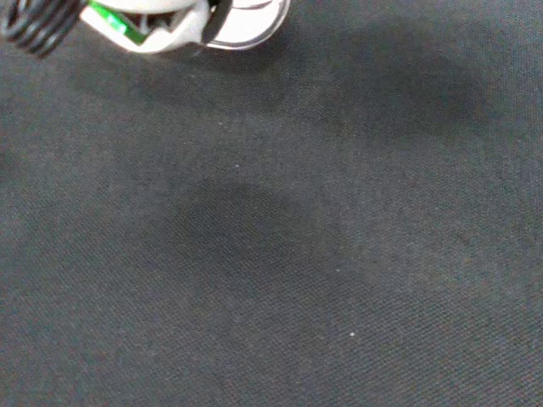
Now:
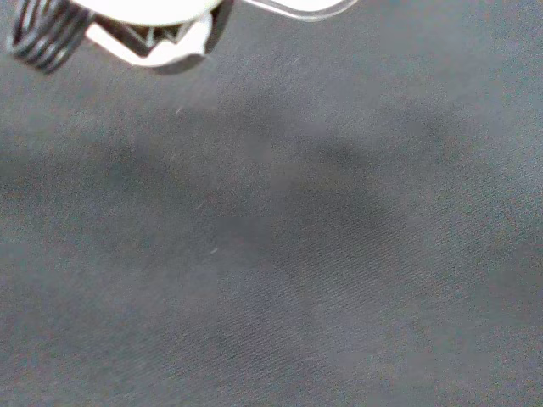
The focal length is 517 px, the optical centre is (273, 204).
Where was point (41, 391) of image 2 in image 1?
[57, 304]
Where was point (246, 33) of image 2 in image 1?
out of view
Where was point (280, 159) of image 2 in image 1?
[308, 73]
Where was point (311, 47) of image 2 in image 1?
out of view
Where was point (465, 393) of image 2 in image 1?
[517, 309]
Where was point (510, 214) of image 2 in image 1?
out of view
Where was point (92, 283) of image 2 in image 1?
[110, 200]
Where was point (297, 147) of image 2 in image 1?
[327, 59]
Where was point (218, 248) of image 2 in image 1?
[240, 164]
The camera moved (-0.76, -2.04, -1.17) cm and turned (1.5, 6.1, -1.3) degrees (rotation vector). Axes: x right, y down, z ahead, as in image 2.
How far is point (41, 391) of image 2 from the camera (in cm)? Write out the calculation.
In image 1: (57, 304)
Lens distortion: small
Without the rotation = (57, 304) rotated by (-1.5, -6.1, 1.3) degrees = (-15, 318)
Shift in y = 318 - 391 = -73 px
Pixels from centre = 318 - 204 = 114 px
Depth = (focal length * move down - pixels from centre * move ahead) / shift = (517 * (-2.04) - 114 * (-1.17)) / (-73) = (-1054.68 - (-133.38)) / (-73) = -921.3 / (-73) = 12.6 cm
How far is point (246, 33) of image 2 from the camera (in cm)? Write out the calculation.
In image 1: out of view, so can't triangulate
Depth: about 19.7 cm
